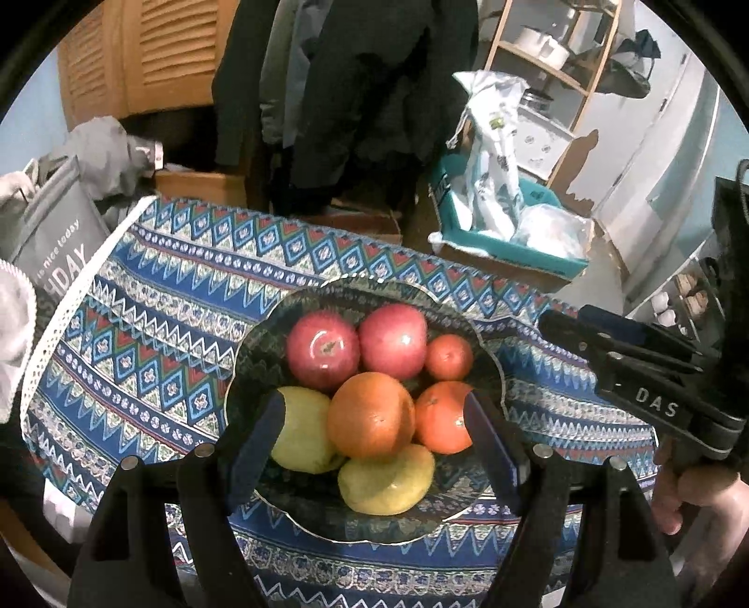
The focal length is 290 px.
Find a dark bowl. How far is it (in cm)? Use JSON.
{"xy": [310, 499], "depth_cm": 20.1}
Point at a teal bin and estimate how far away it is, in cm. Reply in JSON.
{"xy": [451, 165], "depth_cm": 55.5}
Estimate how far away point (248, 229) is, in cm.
33.4
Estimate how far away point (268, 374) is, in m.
0.248
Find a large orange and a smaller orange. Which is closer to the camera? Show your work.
Large orange: pixel (370, 412), depth ≈ 17.2 cm
Smaller orange: pixel (440, 427), depth ≈ 21.9 cm
Comparison: 17.2 < 21.9
Closer: large orange
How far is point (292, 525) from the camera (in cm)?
19.0
